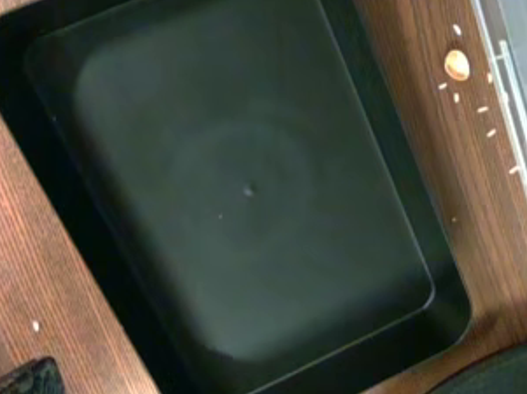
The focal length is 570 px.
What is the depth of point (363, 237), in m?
0.368
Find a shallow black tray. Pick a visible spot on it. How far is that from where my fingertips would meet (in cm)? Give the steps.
Where the fingertips would meet: pixel (341, 386), depth ≈ 9.5 cm
Shallow black tray: pixel (182, 79), depth ≈ 32.8 cm
Ahead = object depth - fingertip depth = 32.8 - 9.5 = 23.3 cm
Right of the fingertips ≈ -9.4 cm
Down from the fingertips ≈ -9.5 cm
Distance = sqrt(ahead^2 + right^2 + down^2) = sqrt(23.3^2 + (-9.4)^2 + (-9.5)^2) = 26.9 cm
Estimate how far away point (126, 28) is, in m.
0.317
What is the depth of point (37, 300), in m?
0.331
